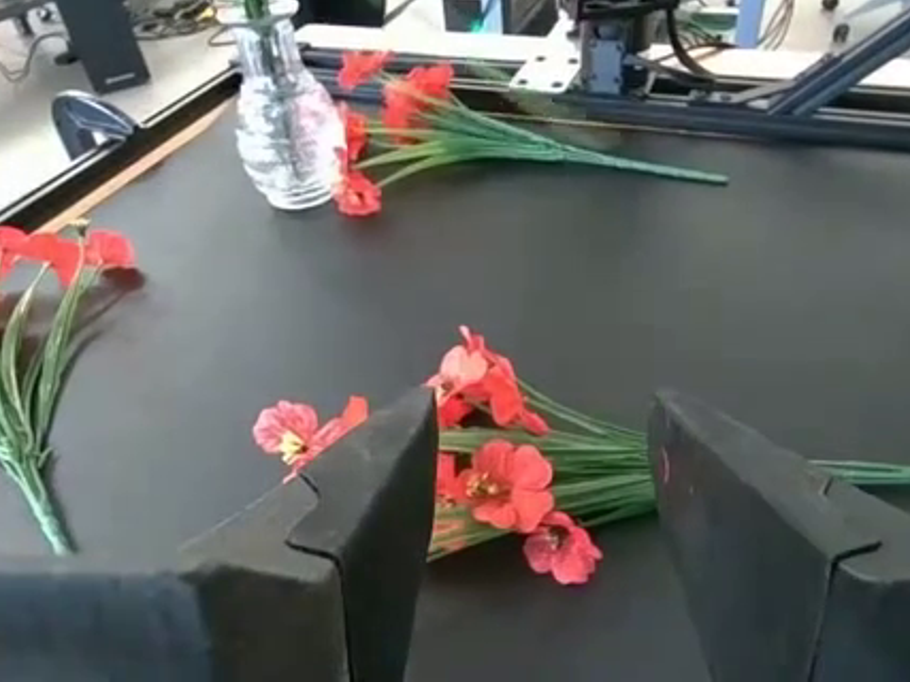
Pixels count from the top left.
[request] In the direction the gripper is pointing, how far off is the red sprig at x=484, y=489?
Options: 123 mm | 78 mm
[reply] 123 mm
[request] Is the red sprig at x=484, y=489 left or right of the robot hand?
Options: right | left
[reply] left
